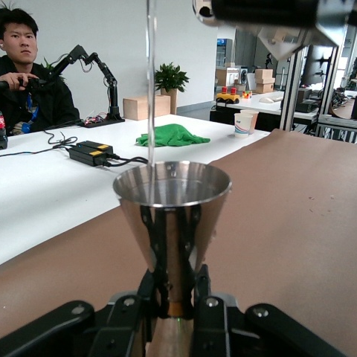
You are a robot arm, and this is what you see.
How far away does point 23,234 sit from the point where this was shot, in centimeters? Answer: 47.5cm
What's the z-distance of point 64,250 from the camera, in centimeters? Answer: 42.8cm
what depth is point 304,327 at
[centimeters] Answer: 9.9cm
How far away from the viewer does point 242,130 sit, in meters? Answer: 1.099m
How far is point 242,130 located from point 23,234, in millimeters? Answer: 844mm
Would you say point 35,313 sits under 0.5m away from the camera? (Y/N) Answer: Y
